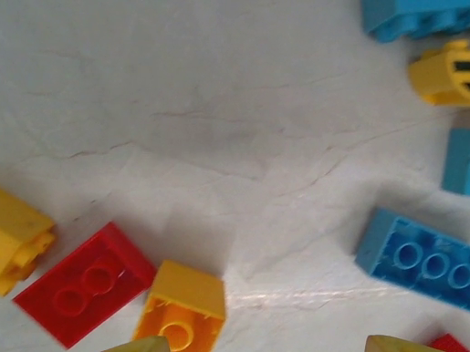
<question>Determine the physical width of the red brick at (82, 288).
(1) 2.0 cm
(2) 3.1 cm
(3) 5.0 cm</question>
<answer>2</answer>
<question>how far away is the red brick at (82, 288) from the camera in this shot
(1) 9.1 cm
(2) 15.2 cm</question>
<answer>2</answer>
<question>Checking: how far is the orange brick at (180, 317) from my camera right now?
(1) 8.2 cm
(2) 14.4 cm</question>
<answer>2</answer>
